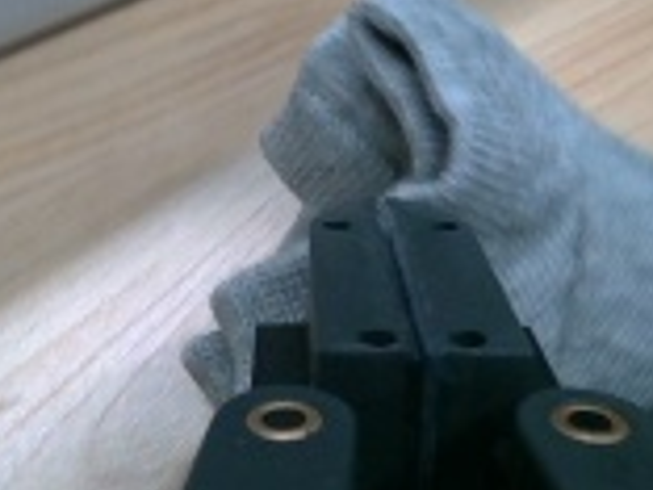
Weighing point x=307, y=165 against point x=48, y=94 for camera distance, the nearer is point x=307, y=165.
Along the camera's viewing axis, point x=391, y=182 is 0.110 meters out.
The range from the camera to point x=353, y=429 is 0.068 meters.
Judging by eye, point x=546, y=102 is 0.103 meters from the camera.
In this image, the depth of point x=148, y=387 is roughly 0.126 meters.
Relative to the camera, point x=290, y=416 sits at a depth of 0.071 meters.
